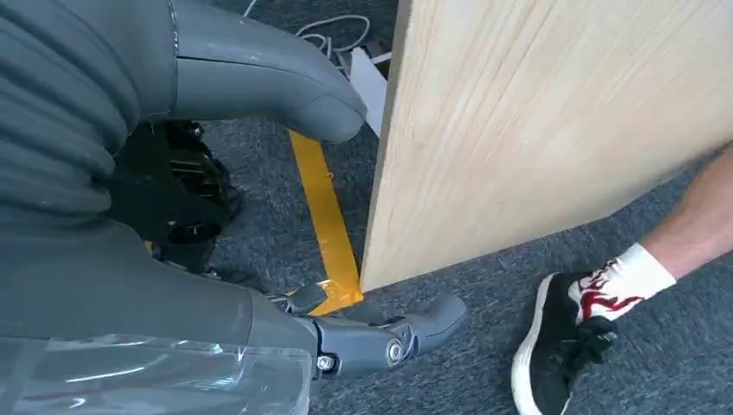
does point (389, 387) exceed 11 inches in distance from the camera
=> yes
Which of these is closer to the viewer: point (373, 134) or point (397, 133)?
=> point (397, 133)
What depth does the camera see point (582, 227) at? Measure in inches. Just the number.
=> 32.7
What's the range from the camera to point (500, 367)? Measure in inches. Just the number.
=> 27.5
For this image, is point (621, 189) less than 20 inches away from the camera?
=> no
